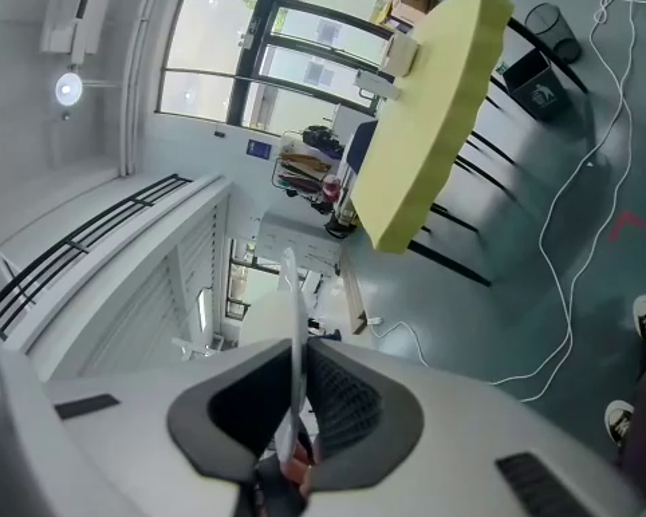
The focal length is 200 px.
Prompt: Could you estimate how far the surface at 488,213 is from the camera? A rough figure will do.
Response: The depth is 40 in.

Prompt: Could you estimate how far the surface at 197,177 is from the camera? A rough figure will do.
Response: The depth is 139 in.

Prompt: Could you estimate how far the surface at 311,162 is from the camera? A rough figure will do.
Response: The depth is 119 in.

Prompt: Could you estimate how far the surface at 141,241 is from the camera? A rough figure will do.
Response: The depth is 65 in.

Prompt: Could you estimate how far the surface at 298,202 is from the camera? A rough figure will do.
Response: The depth is 157 in.

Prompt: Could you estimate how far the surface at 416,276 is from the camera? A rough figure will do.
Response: The depth is 62 in.

